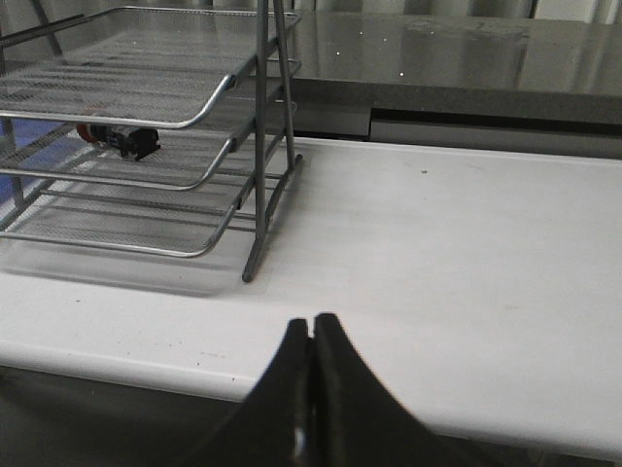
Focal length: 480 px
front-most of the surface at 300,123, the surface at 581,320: surface at 581,320
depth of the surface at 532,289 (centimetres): 45
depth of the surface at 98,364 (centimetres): 38
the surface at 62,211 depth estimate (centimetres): 55
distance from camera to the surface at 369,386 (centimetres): 8
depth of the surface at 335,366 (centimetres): 9
